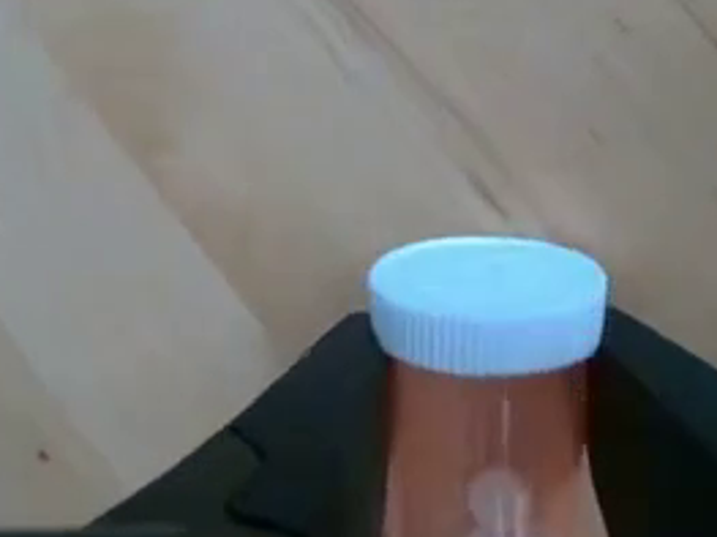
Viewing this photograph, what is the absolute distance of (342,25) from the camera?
0.098m

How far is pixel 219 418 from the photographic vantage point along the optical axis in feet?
0.399

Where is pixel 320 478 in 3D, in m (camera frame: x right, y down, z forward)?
(-0.003, 0.015, 0.067)

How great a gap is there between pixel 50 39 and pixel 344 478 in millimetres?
76

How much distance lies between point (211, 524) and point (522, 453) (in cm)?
4.2

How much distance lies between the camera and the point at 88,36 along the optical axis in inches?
4.46

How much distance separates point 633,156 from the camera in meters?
0.089

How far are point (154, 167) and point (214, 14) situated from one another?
0.86 inches

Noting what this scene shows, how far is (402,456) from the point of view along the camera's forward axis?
0.097m

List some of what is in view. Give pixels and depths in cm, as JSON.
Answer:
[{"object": "pink bottle", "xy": [481, 467], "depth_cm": 9.4}]

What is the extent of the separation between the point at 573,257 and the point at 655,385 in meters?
0.017

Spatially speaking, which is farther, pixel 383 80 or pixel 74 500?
pixel 74 500

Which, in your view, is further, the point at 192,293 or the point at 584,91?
the point at 192,293

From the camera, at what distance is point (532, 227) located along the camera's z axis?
0.096 meters

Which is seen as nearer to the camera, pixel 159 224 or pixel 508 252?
pixel 508 252

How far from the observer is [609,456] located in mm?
94

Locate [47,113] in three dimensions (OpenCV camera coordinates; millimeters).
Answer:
(-42, -21, 120)

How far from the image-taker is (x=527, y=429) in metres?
0.092
